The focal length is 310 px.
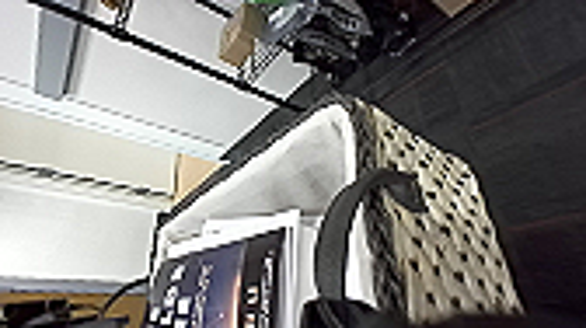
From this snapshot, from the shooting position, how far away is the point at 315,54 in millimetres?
1127

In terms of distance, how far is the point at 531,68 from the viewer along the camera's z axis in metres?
0.88

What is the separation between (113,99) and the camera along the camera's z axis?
1758 mm

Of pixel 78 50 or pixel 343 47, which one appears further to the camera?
pixel 78 50

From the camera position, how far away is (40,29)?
134.5 centimetres

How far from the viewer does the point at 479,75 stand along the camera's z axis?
1.00 m

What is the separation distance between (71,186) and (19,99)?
1.48 meters

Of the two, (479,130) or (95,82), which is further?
(95,82)

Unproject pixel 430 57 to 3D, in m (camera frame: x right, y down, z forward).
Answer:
(0.563, -0.421, 1.167)

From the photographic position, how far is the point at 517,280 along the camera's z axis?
2.596 feet

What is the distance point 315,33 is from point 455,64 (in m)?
0.51

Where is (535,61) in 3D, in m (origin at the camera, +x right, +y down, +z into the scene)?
(0.731, -0.308, 0.879)

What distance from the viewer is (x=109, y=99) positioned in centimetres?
175.6

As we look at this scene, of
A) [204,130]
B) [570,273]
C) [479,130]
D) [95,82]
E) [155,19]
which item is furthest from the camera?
[204,130]

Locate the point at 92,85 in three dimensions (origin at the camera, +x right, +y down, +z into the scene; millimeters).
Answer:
(-1052, -446, 1661)

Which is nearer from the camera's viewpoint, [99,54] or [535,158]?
[535,158]

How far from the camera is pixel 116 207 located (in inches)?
126.19

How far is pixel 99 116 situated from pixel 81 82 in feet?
0.94

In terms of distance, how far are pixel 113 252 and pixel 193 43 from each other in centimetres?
259.4

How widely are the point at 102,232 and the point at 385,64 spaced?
3.10m

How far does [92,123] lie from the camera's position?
6.329 ft

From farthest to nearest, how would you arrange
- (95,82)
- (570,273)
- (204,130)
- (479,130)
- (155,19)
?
(204,130), (95,82), (155,19), (479,130), (570,273)

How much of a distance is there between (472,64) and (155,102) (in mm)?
1605
